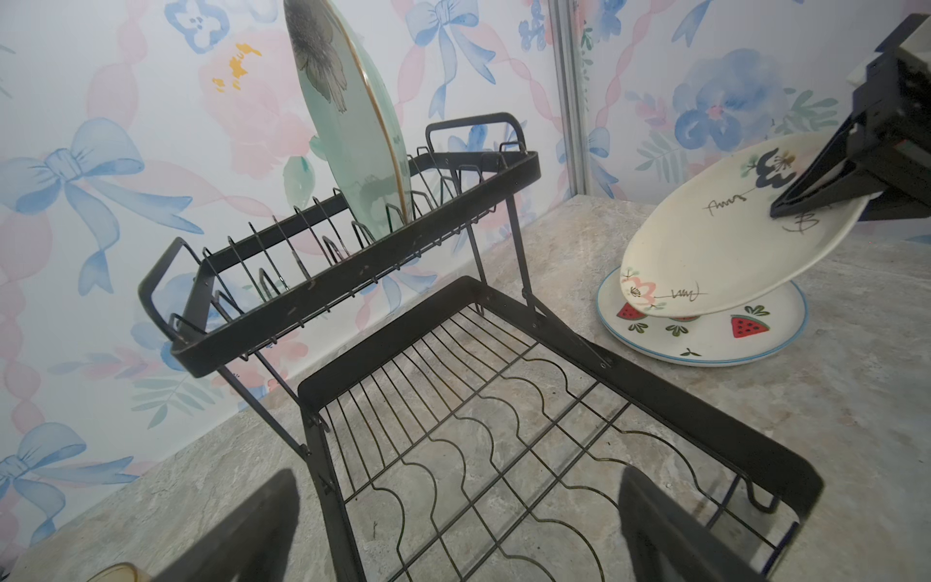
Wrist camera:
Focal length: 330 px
**Which side should I shove the cream plate at (735, 336) from, left or right, so it slides out of the frame across the more distant side edge?**
right

**Which direction, left or right, would you tug the cream plate at (735, 336) to get it farther from the middle of the image?**
right

